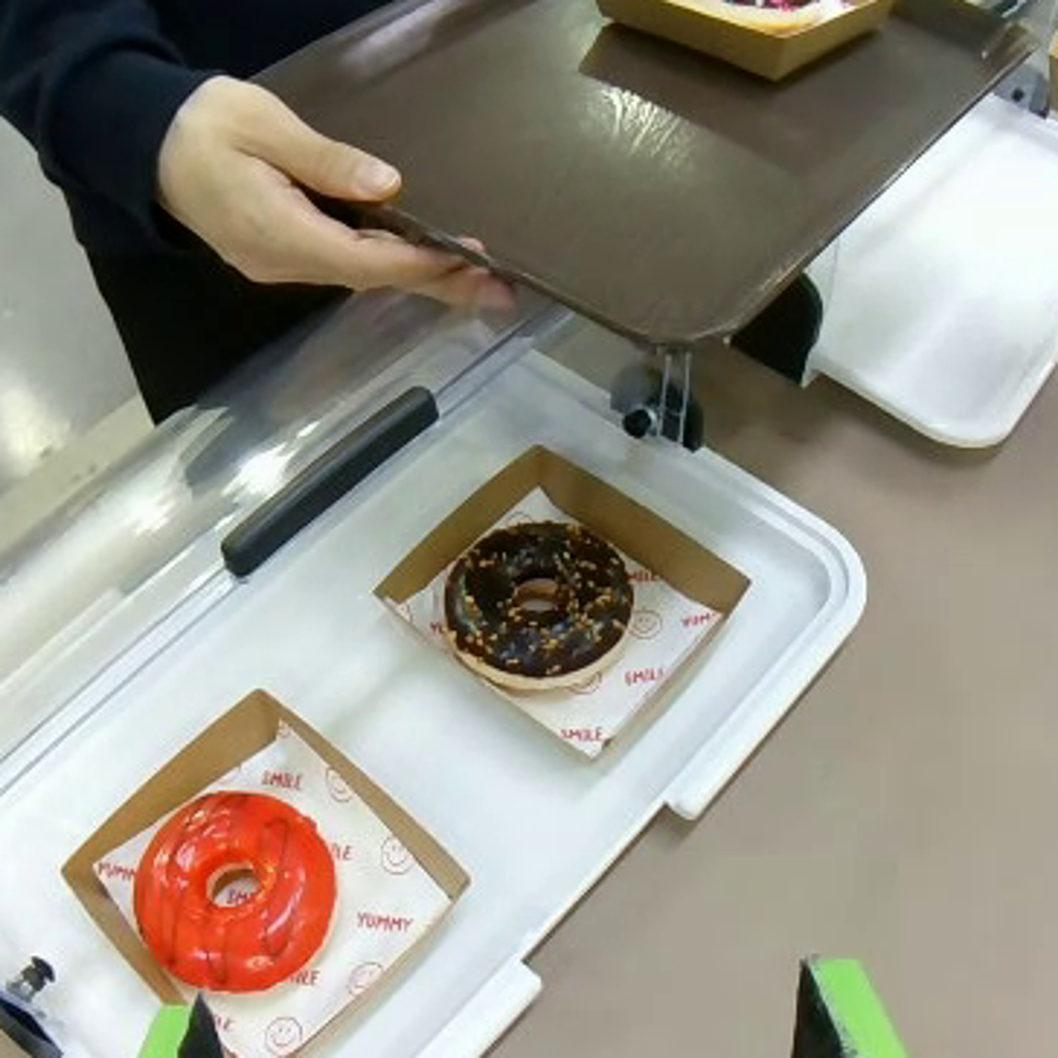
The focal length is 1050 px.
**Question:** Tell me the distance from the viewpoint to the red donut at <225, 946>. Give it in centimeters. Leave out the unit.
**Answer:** 42.6

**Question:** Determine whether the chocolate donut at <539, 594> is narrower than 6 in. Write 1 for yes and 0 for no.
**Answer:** 1

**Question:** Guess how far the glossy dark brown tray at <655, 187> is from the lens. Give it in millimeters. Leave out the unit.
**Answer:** 396

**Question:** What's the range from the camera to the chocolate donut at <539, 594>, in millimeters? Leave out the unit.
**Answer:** 515

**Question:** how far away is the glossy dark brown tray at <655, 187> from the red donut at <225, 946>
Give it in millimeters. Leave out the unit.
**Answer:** 363

